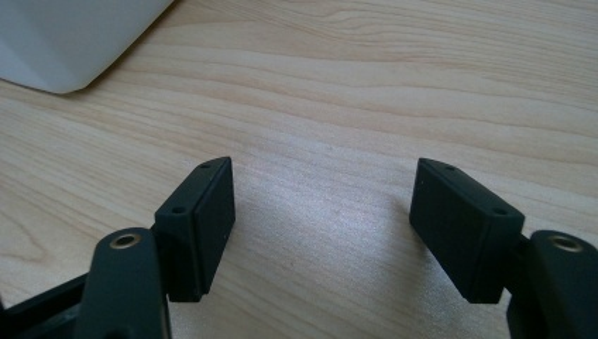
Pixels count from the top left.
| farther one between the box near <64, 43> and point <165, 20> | point <165, 20> |
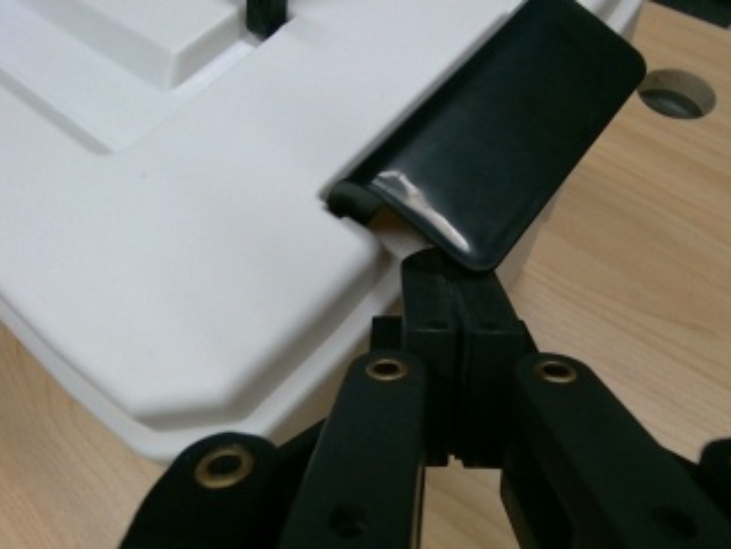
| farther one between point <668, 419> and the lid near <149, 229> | point <668, 419> |
